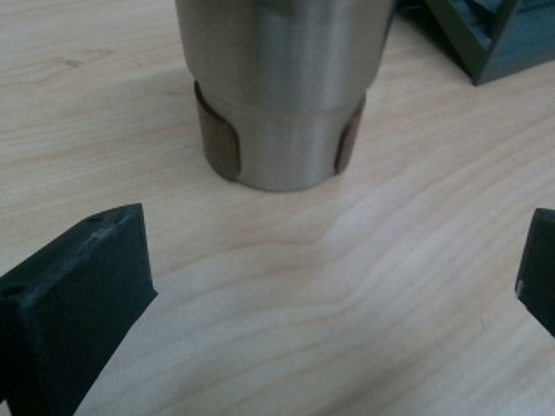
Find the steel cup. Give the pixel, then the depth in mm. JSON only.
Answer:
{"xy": [281, 92], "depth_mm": 116}

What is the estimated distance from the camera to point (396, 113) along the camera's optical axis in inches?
7.65

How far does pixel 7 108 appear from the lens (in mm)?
185

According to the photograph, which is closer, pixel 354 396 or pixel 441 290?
pixel 354 396

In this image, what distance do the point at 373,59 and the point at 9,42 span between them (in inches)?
8.33

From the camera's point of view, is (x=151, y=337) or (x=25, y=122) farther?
(x=25, y=122)

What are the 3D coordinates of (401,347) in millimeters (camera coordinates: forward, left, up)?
(122, -41, -46)

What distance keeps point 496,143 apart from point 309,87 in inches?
4.79

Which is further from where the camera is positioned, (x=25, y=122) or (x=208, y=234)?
(x=25, y=122)

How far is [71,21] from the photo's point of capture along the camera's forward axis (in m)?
0.235

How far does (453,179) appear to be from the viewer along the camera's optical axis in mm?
168

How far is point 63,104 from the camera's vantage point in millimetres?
188

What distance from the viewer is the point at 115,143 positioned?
0.173m

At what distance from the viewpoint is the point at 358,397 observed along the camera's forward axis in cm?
11.3

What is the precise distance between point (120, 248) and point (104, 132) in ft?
0.397

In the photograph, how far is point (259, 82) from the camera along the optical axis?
0.375 feet

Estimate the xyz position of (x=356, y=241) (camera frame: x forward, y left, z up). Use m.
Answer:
(0.146, -0.031, -0.013)

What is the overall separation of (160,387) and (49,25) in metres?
0.226
